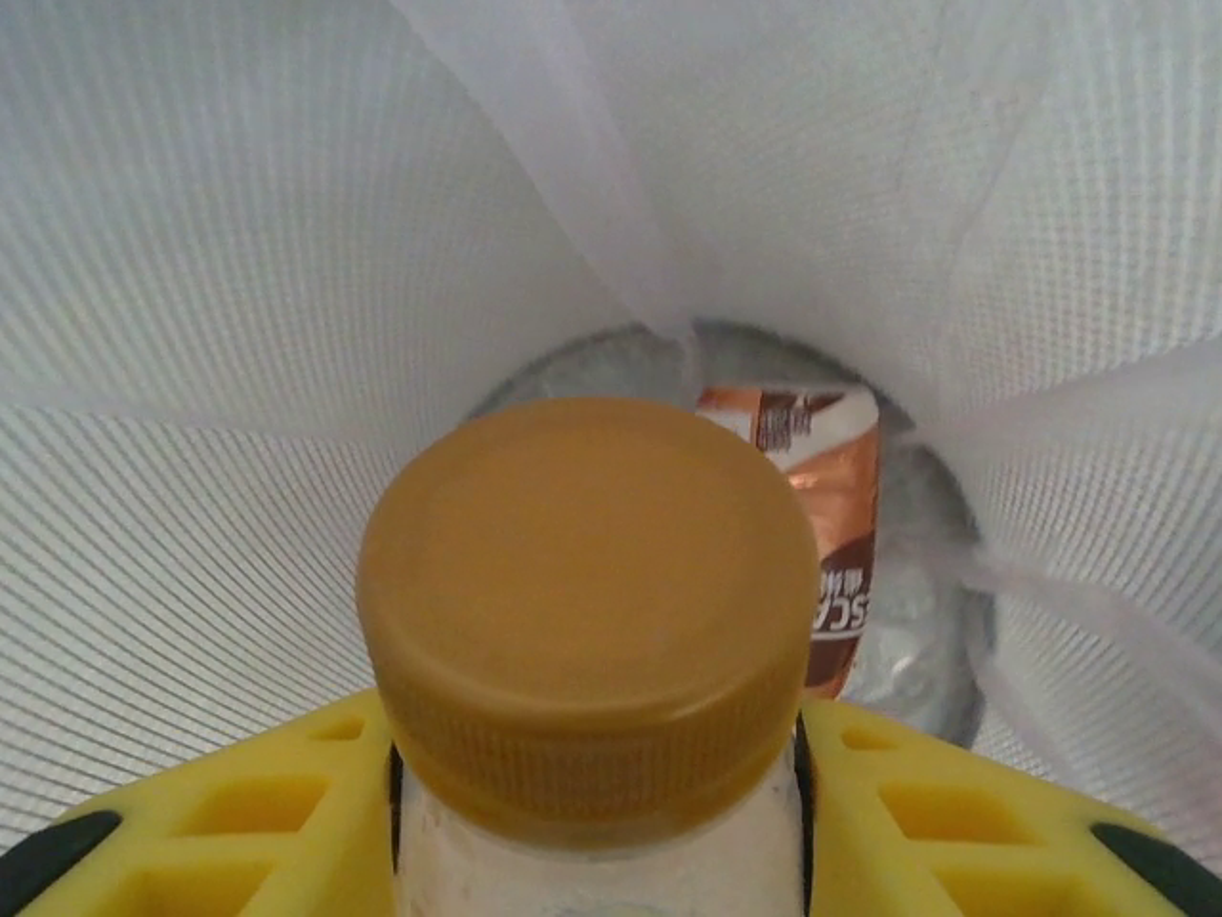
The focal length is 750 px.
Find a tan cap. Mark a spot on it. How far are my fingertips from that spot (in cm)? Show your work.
Where the fingertips would meet: at (604, 739), depth ~ 9.4 cm
Tan cap: at (587, 577), depth ~ 6.2 cm
Ahead = object depth - fingertip depth = 6.2 - 9.4 = -3.2 cm
Right of the fingertips ~ -0.2 cm
Down from the fingertips ~ -2.5 cm
Straight-line distance = sqrt(ahead**2 + right**2 + down**2) = sqrt((-3.2)**2 + (-0.2)**2 + (-2.5)**2) = 4.1 cm
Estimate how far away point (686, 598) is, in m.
0.060
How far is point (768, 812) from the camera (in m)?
0.073
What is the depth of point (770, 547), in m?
0.064
